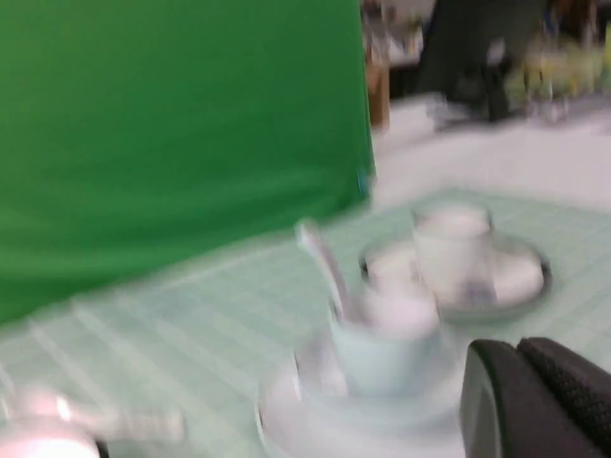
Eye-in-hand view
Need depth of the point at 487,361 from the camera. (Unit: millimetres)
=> ~106 mm.
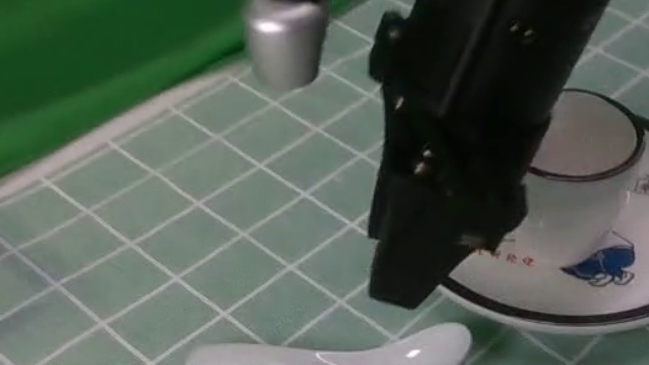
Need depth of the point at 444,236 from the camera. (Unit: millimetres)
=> ~416 mm.
